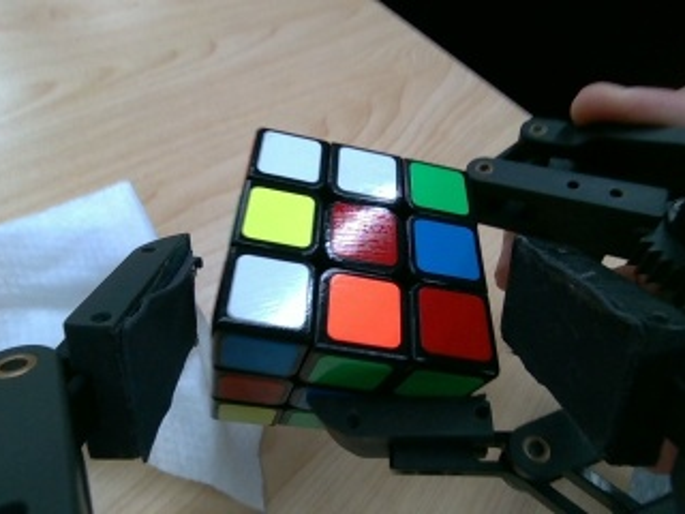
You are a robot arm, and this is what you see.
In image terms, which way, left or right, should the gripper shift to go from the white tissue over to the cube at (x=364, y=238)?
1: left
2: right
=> 2
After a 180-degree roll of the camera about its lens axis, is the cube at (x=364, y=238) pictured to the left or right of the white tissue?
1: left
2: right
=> 1
